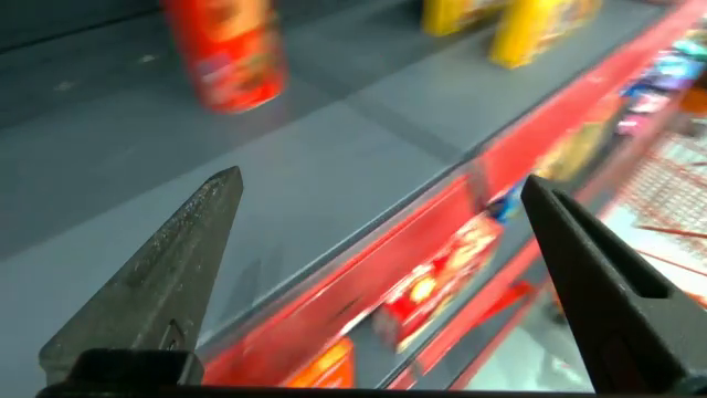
How far off is the shelf at x=111, y=144 from whoever took this picture? No need to be exact.
Its depth is about 0.30 m.
Between pixel x=49, y=241 and pixel x=609, y=174, how much farther out is the latter? No need to be exact.
Approximately 0.66 m.
Estimate depth: pixel x=302, y=265. No need to be exact.
Somewhere near 0.22 m.
Depth reading at pixel x=324, y=344? No need to be exact.
That's 0.22 m.
